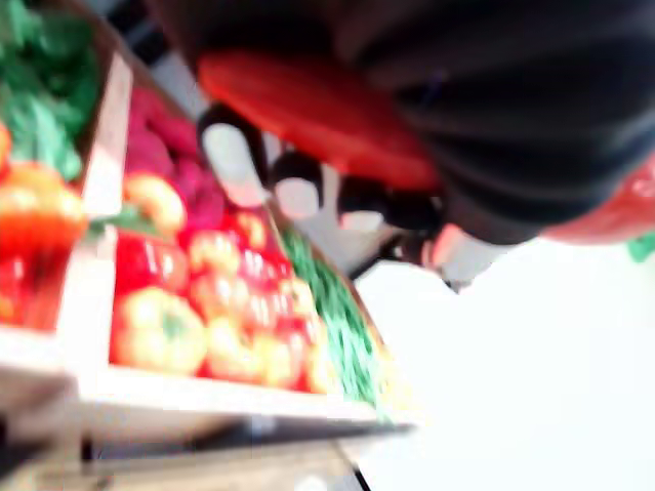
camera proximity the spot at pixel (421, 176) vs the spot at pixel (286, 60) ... the spot at pixel (286, 60)
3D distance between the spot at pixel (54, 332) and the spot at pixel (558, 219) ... 177 millimeters
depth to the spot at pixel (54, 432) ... 149 millimeters
